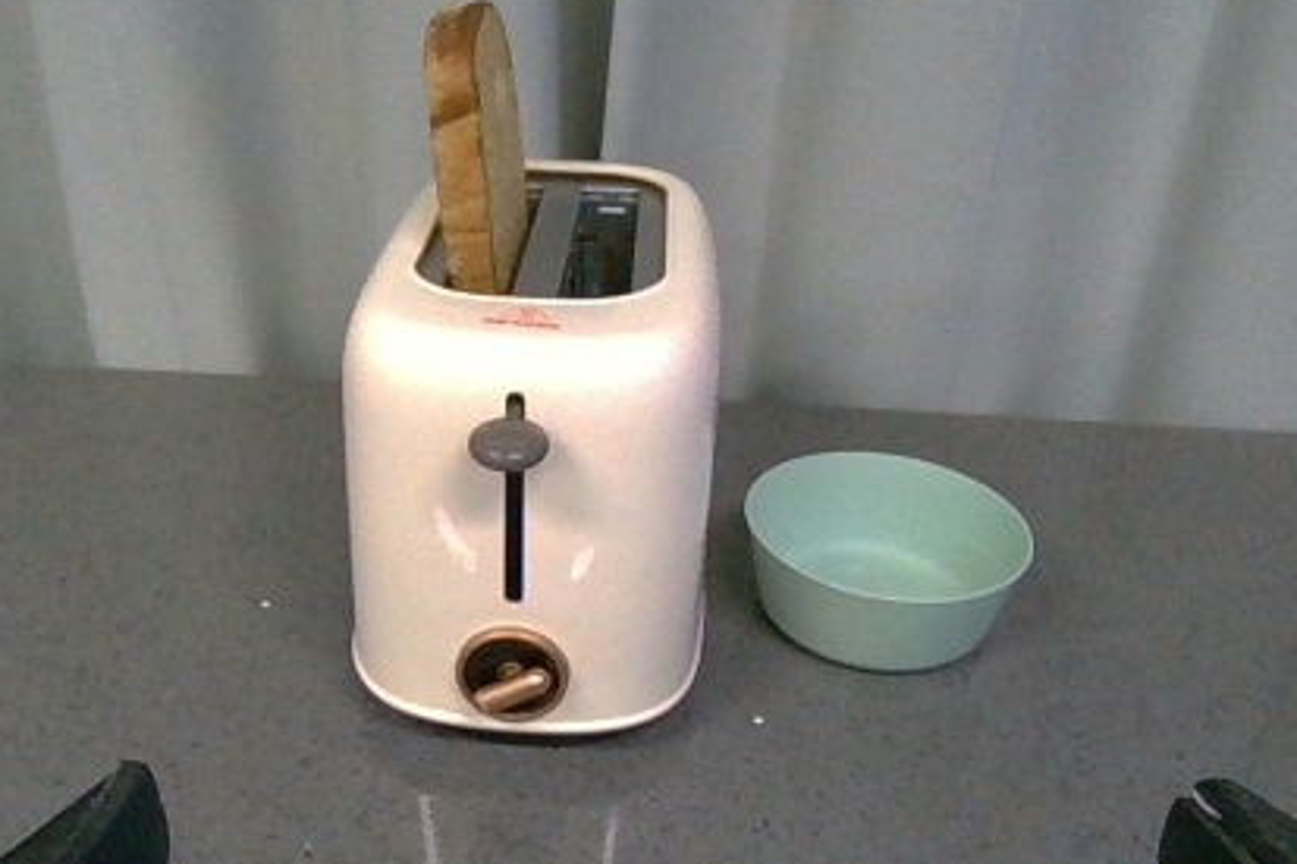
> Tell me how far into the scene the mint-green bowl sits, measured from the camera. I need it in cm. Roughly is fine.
58 cm
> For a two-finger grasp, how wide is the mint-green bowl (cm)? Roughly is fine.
12 cm
